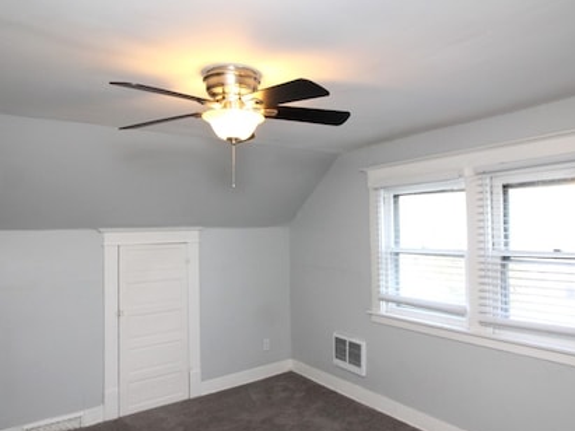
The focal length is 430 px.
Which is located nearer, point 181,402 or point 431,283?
point 431,283

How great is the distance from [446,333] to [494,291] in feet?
1.66

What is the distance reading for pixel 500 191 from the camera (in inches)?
115

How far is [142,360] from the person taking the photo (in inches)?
159

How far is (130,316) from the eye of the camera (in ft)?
13.1

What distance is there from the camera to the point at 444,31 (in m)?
1.64

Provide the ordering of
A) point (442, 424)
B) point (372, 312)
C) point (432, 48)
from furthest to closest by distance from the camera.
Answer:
1. point (372, 312)
2. point (442, 424)
3. point (432, 48)

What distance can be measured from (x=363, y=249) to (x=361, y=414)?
4.67 feet

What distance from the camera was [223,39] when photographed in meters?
1.70

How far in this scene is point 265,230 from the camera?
4.83 meters

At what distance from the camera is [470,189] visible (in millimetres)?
3011

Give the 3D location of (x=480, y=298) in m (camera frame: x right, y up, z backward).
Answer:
(1.37, -0.59, -2.97)

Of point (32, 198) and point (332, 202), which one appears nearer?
point (32, 198)

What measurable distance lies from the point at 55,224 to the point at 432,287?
3.11 m

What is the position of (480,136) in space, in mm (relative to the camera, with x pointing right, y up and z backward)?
(1358, 554, -2964)

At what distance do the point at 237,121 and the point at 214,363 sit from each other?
3252mm

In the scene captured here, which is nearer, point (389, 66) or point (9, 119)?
point (389, 66)

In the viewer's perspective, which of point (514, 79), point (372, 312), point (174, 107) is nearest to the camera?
point (514, 79)

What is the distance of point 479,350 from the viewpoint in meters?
2.96

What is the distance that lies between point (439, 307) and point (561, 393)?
975 mm

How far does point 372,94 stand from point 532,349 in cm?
189

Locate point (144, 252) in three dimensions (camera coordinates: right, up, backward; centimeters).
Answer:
(-132, -35, -410)

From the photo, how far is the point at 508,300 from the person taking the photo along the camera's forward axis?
2861 mm
